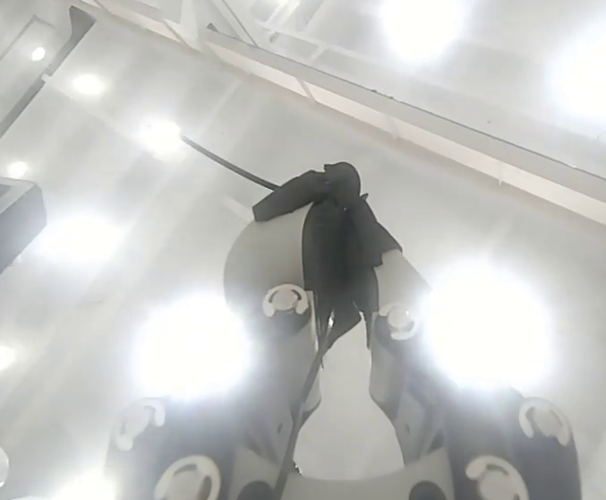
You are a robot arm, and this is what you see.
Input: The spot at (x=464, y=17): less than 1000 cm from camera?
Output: Yep
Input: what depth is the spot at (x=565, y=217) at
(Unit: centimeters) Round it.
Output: 385 cm
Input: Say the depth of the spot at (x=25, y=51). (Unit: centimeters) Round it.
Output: 615 cm
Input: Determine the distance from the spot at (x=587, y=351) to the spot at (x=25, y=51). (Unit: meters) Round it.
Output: 8.30 m
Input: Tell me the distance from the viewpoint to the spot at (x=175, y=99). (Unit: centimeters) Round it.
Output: 583 cm
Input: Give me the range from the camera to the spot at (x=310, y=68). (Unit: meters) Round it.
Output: 5.03 m
